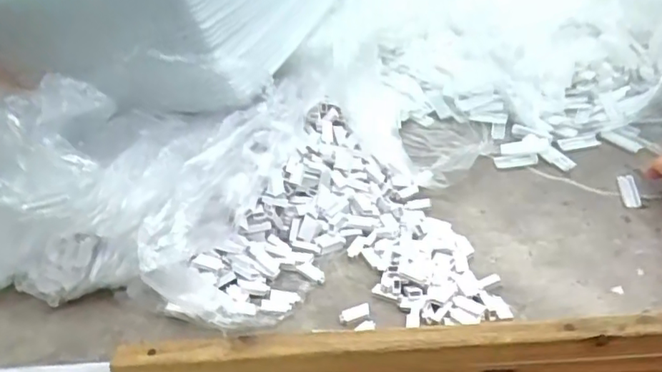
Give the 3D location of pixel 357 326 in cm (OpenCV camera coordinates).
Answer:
(2.0, 10.9, 44.0)

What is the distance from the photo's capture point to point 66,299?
18.61 inches

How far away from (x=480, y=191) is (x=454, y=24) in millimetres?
205

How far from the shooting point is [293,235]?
20.03 inches

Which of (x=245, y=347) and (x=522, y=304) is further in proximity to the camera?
(x=522, y=304)

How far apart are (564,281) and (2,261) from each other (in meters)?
0.460

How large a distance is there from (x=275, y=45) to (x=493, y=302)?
0.409 meters

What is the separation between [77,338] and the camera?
45.1cm

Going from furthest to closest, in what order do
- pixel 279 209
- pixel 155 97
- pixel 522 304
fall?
pixel 155 97
pixel 279 209
pixel 522 304

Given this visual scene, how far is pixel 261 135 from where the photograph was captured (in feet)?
1.752

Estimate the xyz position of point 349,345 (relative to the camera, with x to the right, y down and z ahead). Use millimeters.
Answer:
(13, 113, 402)

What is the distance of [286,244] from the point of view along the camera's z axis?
49.8 centimetres

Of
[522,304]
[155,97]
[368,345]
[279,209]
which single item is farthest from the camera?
[155,97]

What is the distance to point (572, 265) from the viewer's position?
0.471m

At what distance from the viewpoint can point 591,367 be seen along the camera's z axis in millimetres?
417

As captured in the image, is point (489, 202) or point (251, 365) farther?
point (489, 202)

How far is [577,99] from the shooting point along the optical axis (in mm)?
615

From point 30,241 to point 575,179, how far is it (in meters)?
0.493

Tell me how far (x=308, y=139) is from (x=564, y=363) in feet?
0.949

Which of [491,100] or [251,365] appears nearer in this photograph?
[251,365]

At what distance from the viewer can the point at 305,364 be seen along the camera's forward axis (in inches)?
16.10

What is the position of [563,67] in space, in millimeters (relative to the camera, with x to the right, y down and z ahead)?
(249, -127, 610)
